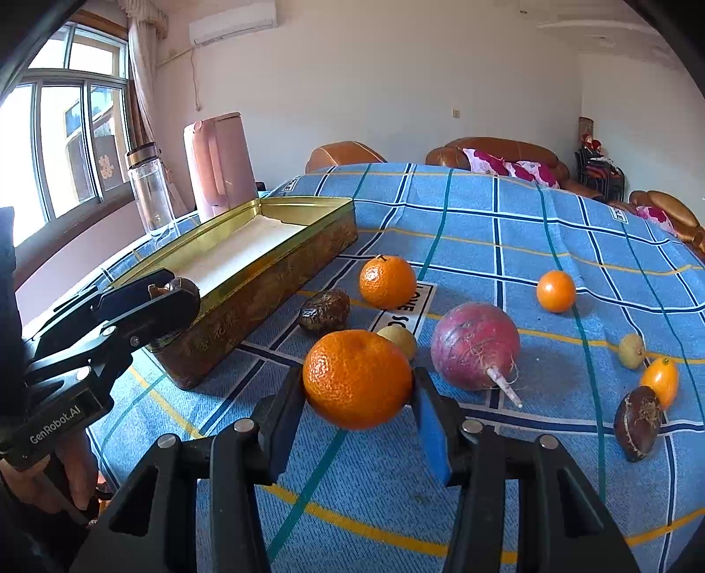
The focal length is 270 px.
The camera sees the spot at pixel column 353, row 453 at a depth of 12.5 cm.
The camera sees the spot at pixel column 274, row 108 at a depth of 188.0 cm.
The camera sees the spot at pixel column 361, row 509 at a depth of 9.9 cm.
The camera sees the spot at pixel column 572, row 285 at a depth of 17.5 cm.
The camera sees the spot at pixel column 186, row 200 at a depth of 205.8 cm.
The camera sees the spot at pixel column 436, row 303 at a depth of 22.0 cm.
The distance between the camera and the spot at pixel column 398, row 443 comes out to 12.7 cm.
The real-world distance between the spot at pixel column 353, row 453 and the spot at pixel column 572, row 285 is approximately 21.3 cm.
